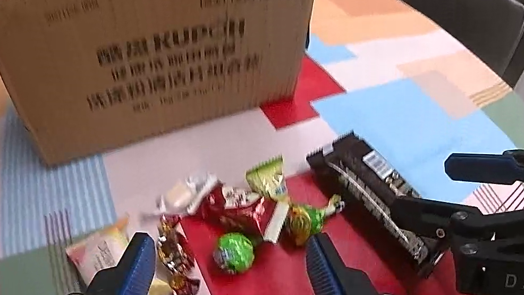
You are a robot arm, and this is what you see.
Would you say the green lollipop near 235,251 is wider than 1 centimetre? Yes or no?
yes
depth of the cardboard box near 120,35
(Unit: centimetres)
18.6 centimetres
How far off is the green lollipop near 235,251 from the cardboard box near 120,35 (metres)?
0.148 metres
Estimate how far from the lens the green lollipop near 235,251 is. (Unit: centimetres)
18.4 centimetres
